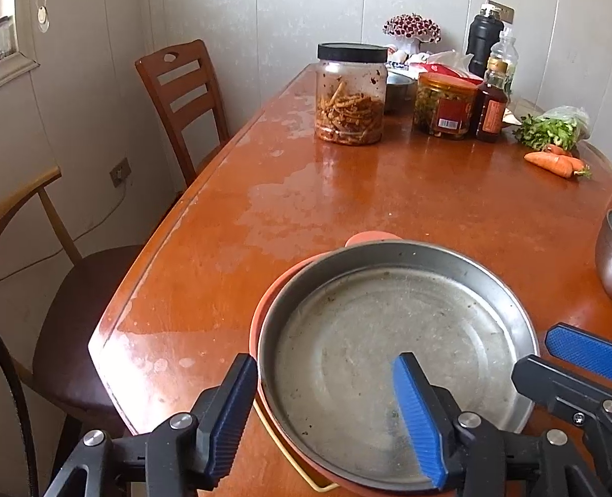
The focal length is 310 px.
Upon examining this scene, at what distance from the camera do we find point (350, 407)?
0.127m

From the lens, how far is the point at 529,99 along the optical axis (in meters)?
0.976

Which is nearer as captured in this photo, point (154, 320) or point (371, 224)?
point (154, 320)

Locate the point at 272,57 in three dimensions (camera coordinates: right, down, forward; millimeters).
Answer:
(-143, -763, 1068)

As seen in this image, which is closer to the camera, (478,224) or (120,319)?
(120,319)

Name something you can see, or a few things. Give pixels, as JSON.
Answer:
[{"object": "orange plate", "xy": [263, 311]}]

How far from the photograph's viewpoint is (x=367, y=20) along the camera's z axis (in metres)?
0.919

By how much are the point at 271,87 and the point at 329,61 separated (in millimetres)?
938

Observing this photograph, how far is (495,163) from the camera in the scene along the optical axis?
39.1 cm

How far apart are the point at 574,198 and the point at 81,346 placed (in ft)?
3.106

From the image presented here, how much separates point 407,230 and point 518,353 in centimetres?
16.1

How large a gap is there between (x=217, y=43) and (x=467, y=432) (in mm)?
1376

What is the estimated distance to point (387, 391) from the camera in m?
0.131

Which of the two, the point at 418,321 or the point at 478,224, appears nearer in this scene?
the point at 418,321

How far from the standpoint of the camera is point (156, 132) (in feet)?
4.000

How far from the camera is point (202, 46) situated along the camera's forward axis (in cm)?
101.6

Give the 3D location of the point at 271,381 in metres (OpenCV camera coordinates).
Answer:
(-0.016, 0.059, 0.130)

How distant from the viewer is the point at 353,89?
35.5 cm
